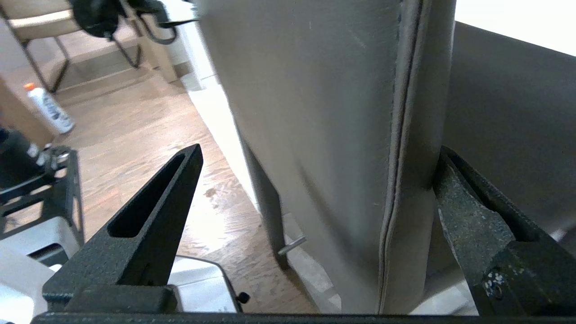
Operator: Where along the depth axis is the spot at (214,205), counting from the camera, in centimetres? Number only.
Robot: 98.9
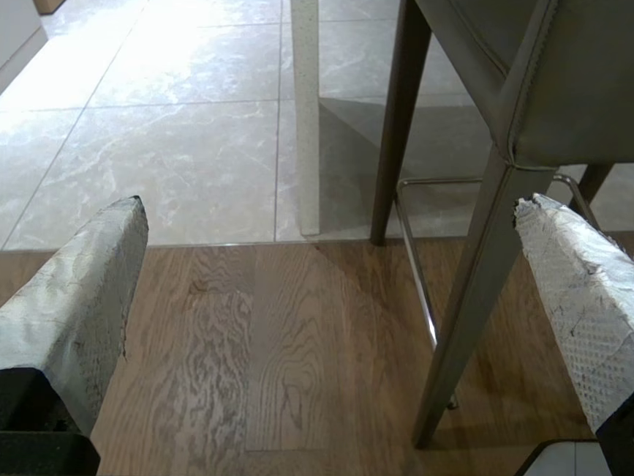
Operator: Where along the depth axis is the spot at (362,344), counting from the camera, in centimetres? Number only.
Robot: 85.1
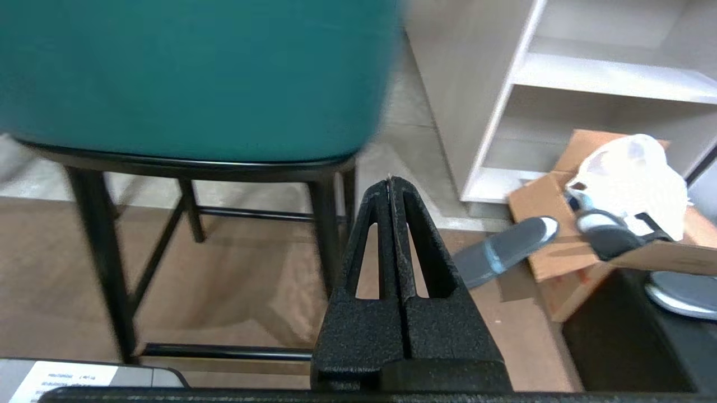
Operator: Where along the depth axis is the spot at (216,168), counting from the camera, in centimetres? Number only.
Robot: 31.0
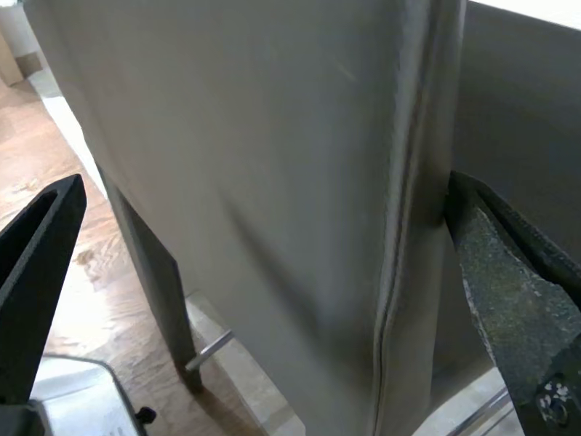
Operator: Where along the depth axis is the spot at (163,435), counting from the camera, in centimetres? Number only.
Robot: 74.4
